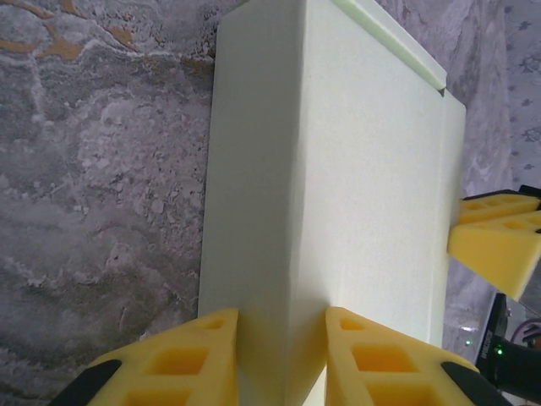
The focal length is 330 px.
Camera distance of pixel x=489, y=143?
[A] 225 mm [B] 402 mm
B
What's the depth of pixel x=288, y=202 in this frame?
[A] 36 mm [B] 24 mm [C] 82 mm [D] 54 mm
C
Could you tell me how far apart pixel x=499, y=261 and pixel x=140, y=241 really are?
[A] 161 mm [B] 34 mm [C] 74 mm
A
depth from camera for pixel x=525, y=77
[A] 300 mm [B] 504 mm
B
Does pixel x=493, y=33 appear closer to the camera than pixel x=140, y=241 in this picture?
[A] Yes [B] No
B
Give the 3D distance separating pixel x=317, y=266 and pixel x=493, y=33.
[A] 1836 mm [B] 449 mm [C] 908 mm [D] 3711 mm
B
